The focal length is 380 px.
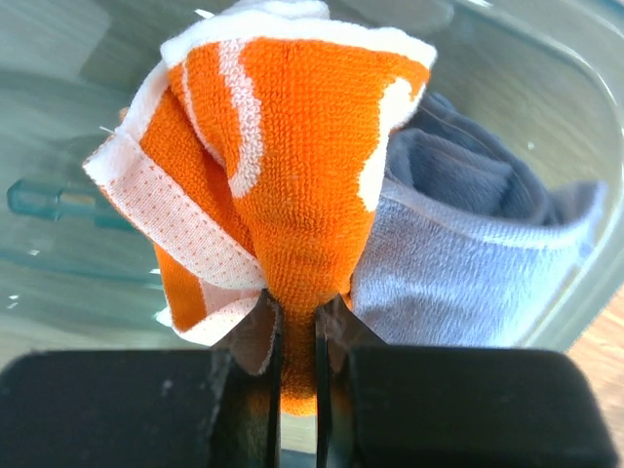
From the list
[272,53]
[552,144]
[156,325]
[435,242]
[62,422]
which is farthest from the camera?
[156,325]

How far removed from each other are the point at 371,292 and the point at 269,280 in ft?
0.141

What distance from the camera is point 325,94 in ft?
0.317

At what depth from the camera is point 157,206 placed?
115 mm

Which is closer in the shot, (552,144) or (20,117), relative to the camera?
(20,117)

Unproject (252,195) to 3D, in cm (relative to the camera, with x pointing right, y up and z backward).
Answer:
(-1.7, 1.1, -10.6)

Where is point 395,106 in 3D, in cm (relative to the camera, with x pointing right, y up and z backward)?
(2.3, 3.6, -10.5)

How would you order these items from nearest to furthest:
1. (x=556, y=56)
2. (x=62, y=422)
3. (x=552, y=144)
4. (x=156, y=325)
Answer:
1. (x=62, y=422)
2. (x=556, y=56)
3. (x=552, y=144)
4. (x=156, y=325)

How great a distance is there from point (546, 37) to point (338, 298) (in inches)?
6.07

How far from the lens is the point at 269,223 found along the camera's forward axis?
0.354 ft

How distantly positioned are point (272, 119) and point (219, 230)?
3.9 centimetres

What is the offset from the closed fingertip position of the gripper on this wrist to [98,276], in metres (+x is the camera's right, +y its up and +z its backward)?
(-0.110, -0.003, -0.052)

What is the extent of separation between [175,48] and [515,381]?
0.110m

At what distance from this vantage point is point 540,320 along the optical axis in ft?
0.934

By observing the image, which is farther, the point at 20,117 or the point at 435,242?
the point at 20,117

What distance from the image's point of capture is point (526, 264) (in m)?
0.121

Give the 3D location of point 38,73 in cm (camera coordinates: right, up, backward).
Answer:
(-10.6, 6.3, -14.6)

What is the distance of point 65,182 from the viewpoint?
0.171 metres

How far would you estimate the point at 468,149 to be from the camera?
0.140m

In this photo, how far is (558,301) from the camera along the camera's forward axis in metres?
0.275

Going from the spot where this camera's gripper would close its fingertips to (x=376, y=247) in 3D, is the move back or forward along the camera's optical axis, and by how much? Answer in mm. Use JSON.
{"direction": "back", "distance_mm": 18}

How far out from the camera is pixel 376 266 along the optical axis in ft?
0.441

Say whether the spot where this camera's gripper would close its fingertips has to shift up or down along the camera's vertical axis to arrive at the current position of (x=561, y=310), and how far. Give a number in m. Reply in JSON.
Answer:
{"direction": "down", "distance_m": 0.037}

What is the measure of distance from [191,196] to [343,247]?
0.048 metres

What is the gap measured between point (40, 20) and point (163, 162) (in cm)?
8.3

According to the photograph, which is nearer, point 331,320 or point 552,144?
point 331,320

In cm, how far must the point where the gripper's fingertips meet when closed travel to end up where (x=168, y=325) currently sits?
12.0
